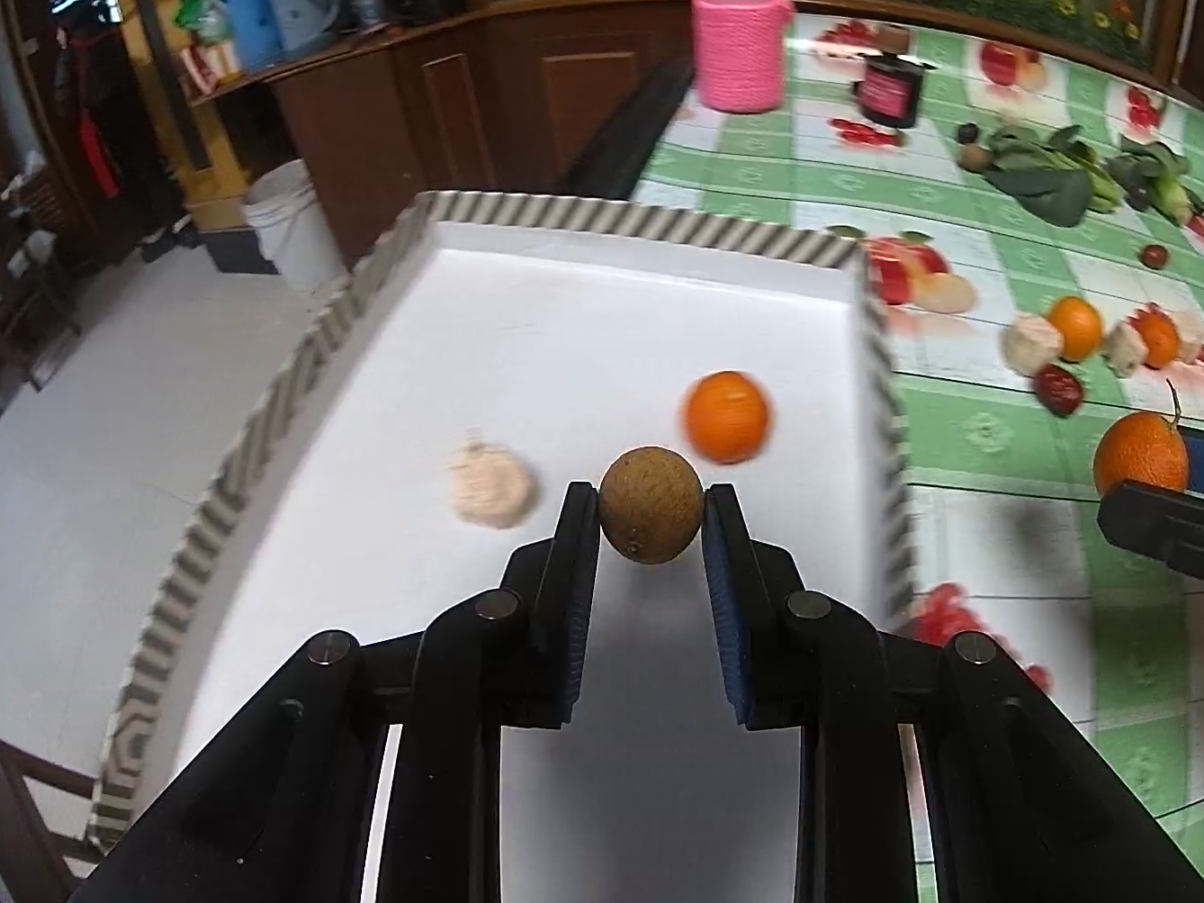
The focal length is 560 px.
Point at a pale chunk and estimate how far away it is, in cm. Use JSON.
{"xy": [493, 487], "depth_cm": 17.6}
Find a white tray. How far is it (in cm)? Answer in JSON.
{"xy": [655, 287], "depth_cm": 26.7}
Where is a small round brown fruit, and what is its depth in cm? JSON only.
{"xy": [652, 505], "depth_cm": 11.0}
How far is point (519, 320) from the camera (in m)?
0.250
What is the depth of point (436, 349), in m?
0.236
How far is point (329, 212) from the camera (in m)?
1.423
